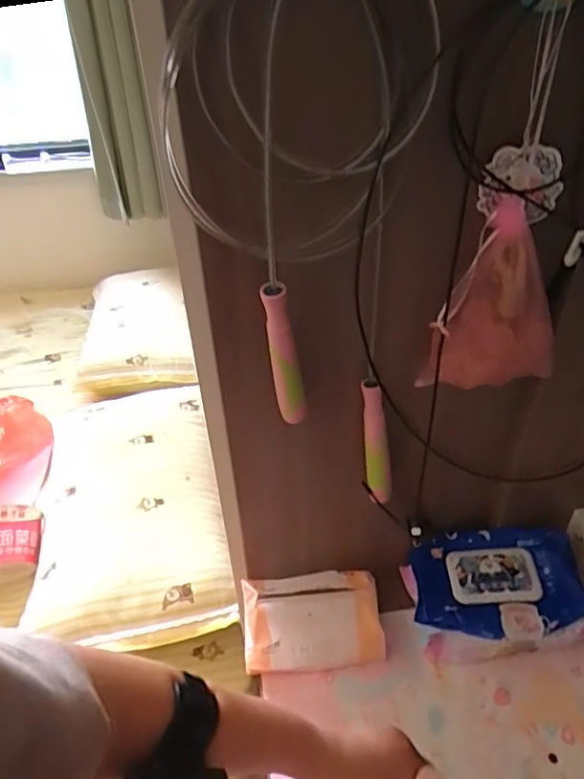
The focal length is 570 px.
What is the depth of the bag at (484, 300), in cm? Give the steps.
Edges: (501, 197), (500, 385)
Real span ≈ 15.0 cm
Apparent span = sqrt((501 - 500)^2 + (385 - 197)^2) = 188 px
Depth = focal length * real span / apparent span = 570 * 15.0 / 188 = 45.5 cm
